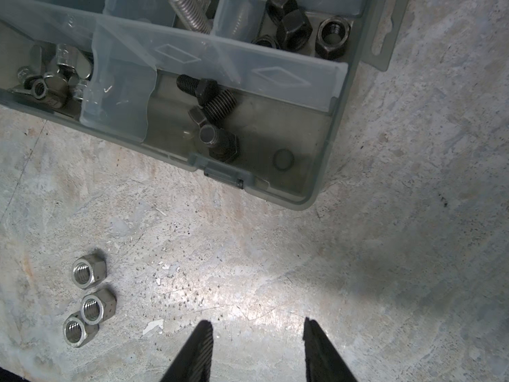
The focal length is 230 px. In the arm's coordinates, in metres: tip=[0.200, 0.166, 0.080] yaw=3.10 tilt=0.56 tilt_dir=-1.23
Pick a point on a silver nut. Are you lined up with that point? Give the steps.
Silver nut: pixel (98, 303)
Spot straight below the gripper: (275, 280)
Offset right in the image ≈ -0.152 m
Offset up in the image ≈ -0.026 m
Image right, in the arm's axes = (cos(yaw), sin(yaw)) = (cos(3.10), sin(3.10)) = (-0.999, 0.042)
Image up, in the arm's axes = (-sin(yaw), cos(yaw)) = (-0.042, -0.999)
Move = offset right * image right + offset up * image up = -0.152 * (-0.999, 0.042) + (-0.026) * (-0.042, -0.999) = (0.153, 0.020) m
New position = tip + move = (0.200, 0.166) + (0.153, 0.020) = (0.353, 0.186) m
Distance to move = sqrt(0.153^2 + 0.020^2) = 0.154 m
Lined up (within 0.02 m)? 0.154 >= 0.02, so no
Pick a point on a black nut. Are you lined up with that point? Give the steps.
Black nut: pixel (295, 29)
Spot straight below the gripper: (275, 280)
Offset right in the image ≈ 0.017 m
Offset up in the image ≈ 0.156 m
Image right, in the arm's axes = (cos(yaw), sin(yaw)) = (cos(3.10), sin(3.10)) = (-0.999, 0.042)
Image up, in the arm's axes = (-sin(yaw), cos(yaw)) = (-0.042, -0.999)
Move = offset right * image right + offset up * image up = 0.017 * (-0.999, 0.042) + 0.156 * (-0.042, -0.999) = (-0.024, -0.155) m
New position = tip + move = (0.200, 0.166) + (-0.024, -0.155) = (0.176, 0.011) m
Distance to move = sqrt((-0.024)^2 + (-0.155)^2) = 0.157 m
Lined up (within 0.02 m)? 0.157 >= 0.02, so no
